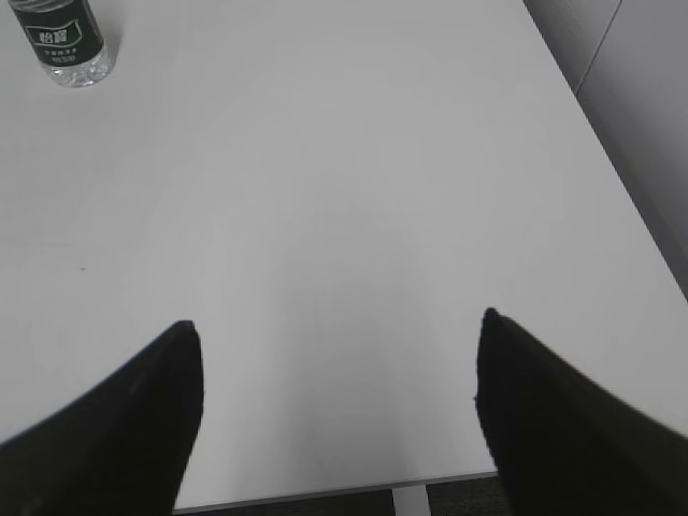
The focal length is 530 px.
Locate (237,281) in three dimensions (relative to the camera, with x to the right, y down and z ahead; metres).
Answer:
(-0.080, 0.031, 0.385)

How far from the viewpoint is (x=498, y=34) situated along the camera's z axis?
0.58 metres

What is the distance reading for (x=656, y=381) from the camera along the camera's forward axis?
356 mm

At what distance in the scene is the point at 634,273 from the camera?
1.327 feet

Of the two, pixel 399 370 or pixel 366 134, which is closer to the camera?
pixel 399 370

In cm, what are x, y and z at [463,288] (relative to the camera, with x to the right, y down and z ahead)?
(8.7, 3.7, 39.0)

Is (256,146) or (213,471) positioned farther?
(256,146)

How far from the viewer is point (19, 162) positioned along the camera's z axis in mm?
440

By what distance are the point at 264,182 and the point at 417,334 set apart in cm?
18.0

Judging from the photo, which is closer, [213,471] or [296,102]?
[213,471]

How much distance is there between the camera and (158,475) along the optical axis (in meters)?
0.09

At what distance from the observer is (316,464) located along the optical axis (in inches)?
12.40

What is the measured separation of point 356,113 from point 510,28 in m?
0.23

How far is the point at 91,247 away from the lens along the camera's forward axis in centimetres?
39.5

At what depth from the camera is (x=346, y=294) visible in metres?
0.38

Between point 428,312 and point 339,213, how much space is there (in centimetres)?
10.9

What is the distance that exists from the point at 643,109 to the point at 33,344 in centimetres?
53.9
